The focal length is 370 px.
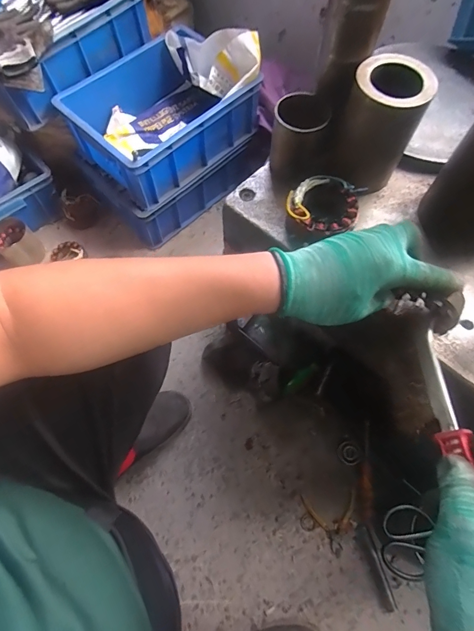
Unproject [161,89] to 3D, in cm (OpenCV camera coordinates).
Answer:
(-20.3, -60.6, 98.0)

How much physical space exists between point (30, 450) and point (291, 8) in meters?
1.265

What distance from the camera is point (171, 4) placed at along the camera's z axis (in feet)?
3.551

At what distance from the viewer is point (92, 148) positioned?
0.826 meters

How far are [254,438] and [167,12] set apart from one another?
1.230 metres

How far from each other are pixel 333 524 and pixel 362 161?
68.0 cm

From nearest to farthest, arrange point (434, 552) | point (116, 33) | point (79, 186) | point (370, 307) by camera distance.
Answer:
point (434, 552), point (370, 307), point (116, 33), point (79, 186)

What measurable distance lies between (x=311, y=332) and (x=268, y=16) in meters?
0.945

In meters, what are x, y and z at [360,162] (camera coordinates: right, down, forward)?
(0.165, -0.204, 0.487)

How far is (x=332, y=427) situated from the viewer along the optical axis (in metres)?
0.816

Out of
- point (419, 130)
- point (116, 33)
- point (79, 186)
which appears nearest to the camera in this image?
point (419, 130)

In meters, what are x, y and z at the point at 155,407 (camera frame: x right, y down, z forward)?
(-0.169, 0.189, 0.754)

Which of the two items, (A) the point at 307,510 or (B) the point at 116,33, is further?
(B) the point at 116,33

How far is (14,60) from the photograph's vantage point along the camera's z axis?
70.7 cm

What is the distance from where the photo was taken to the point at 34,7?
0.839 metres

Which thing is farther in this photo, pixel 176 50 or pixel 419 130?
pixel 176 50

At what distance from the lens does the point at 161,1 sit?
42.36 inches

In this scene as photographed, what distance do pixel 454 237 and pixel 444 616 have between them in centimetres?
39.0

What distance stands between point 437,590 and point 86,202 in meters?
1.016

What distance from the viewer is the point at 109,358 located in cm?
35.0

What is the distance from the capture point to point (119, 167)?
843 mm

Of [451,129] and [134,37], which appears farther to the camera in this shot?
[134,37]

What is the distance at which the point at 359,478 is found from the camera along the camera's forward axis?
0.767m
